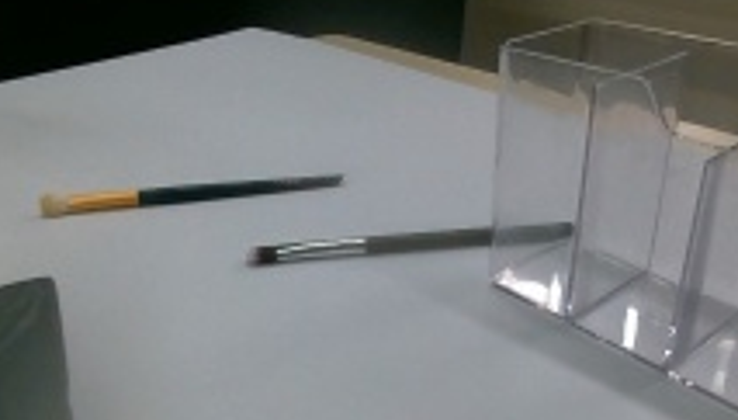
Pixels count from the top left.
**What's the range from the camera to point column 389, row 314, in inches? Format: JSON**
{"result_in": 11.7}

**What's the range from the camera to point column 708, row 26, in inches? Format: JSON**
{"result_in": 59.2}

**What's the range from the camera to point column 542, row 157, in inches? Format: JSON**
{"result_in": 10.7}

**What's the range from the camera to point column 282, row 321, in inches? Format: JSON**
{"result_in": 11.6}

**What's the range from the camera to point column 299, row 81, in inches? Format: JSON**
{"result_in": 23.0}

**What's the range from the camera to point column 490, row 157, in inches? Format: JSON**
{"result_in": 17.4}

